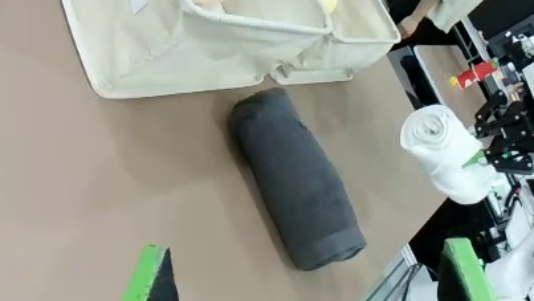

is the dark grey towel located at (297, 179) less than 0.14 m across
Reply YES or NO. YES
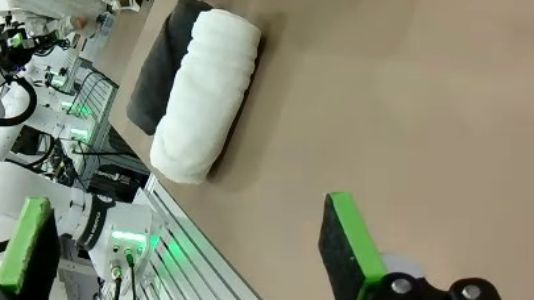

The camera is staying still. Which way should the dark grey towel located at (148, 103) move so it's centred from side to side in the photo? Right
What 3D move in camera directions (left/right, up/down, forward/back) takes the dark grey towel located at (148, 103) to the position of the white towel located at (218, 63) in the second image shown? 0.097 m to the right, 0.052 m up, 0.157 m back
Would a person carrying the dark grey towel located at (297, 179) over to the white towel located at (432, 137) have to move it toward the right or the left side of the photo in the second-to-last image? Right
